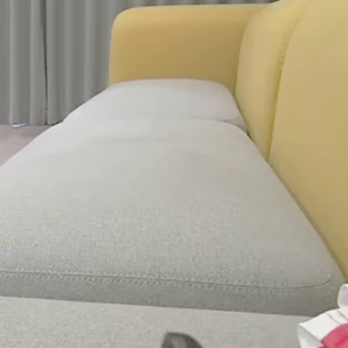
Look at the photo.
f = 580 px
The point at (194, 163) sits 3.5ft from the camera.
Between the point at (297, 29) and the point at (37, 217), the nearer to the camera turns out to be the point at (37, 217).
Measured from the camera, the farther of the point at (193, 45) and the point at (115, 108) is the point at (193, 45).
